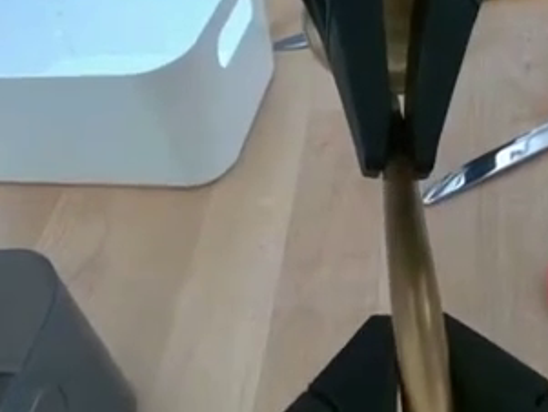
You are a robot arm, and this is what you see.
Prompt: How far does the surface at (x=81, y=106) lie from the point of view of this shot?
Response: 29.8cm

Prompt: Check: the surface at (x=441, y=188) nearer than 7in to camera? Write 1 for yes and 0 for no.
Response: 0

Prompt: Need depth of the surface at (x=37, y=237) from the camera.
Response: 33.8cm

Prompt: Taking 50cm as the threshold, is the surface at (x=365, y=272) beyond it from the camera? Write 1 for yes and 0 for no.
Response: 0

